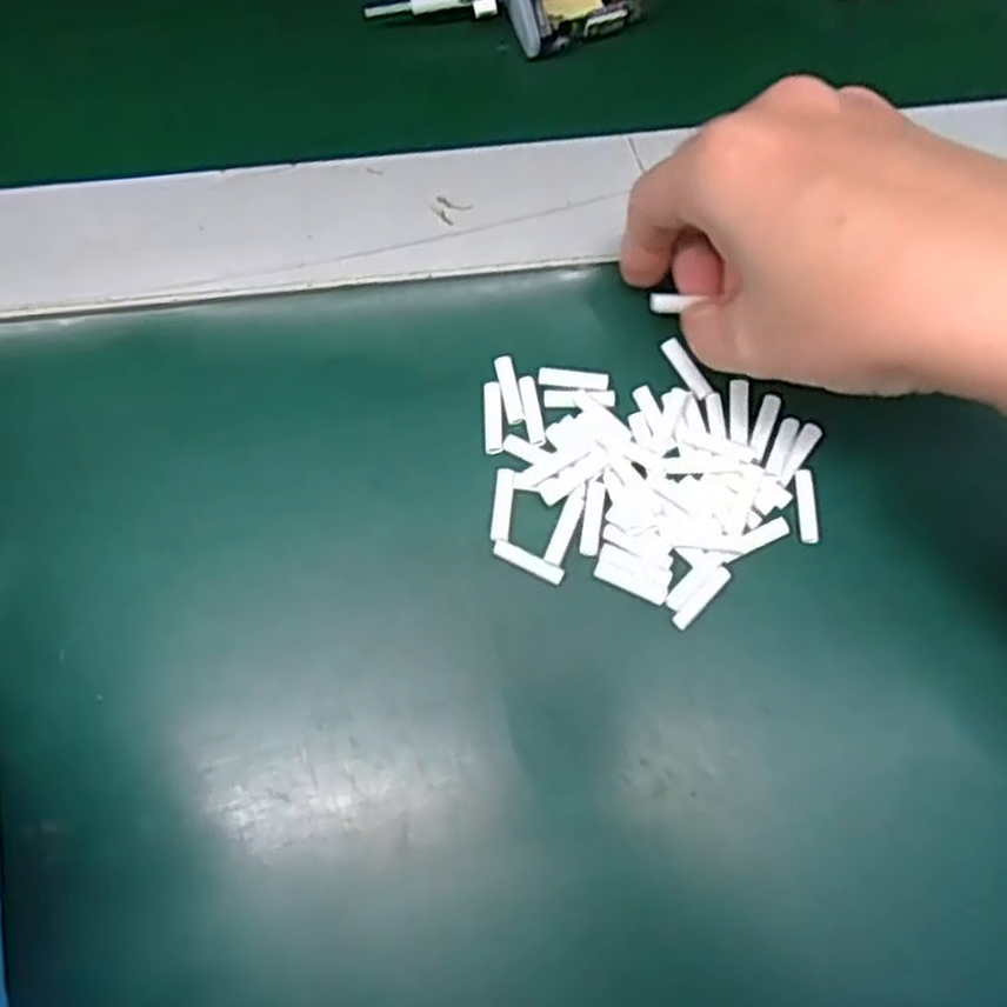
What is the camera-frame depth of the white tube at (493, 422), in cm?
28.9
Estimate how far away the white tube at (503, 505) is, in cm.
28.1
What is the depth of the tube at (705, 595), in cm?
27.4
